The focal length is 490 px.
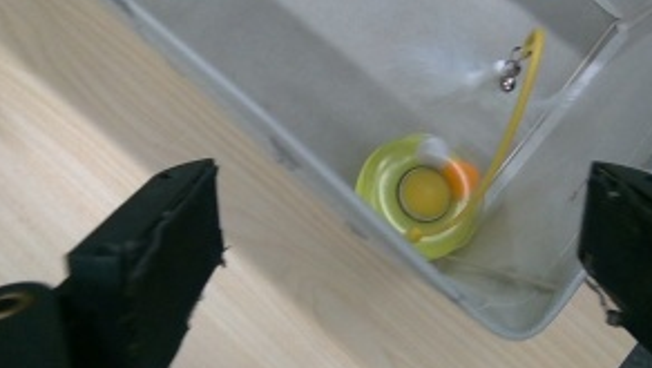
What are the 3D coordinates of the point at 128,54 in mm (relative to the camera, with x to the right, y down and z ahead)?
(-161, -106, 401)

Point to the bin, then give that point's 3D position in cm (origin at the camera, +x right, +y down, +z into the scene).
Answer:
[253, 14], at (-5.9, -13.8, 39.2)

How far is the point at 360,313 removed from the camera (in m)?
0.375

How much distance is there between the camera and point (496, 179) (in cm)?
37.1

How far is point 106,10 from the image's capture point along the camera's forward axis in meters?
0.405

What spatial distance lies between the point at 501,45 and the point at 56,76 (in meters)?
0.362

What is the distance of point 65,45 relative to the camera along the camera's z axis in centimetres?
40.5

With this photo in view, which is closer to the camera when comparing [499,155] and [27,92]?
[499,155]

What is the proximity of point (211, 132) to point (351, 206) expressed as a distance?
23.1cm

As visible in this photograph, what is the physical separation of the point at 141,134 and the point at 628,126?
34.0 centimetres

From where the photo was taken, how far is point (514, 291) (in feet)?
0.717

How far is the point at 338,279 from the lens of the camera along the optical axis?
37.8 cm

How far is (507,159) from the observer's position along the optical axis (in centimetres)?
37.2

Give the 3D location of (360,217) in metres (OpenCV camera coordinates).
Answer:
(0.014, 0.013, 0.198)

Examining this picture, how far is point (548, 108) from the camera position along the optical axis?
374mm

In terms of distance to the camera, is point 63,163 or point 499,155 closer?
point 499,155

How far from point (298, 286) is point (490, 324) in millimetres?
218

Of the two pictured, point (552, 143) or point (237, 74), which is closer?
point (552, 143)

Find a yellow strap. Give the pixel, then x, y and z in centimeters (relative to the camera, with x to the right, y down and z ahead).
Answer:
[525, 81], at (16.0, -8.2, 37.6)
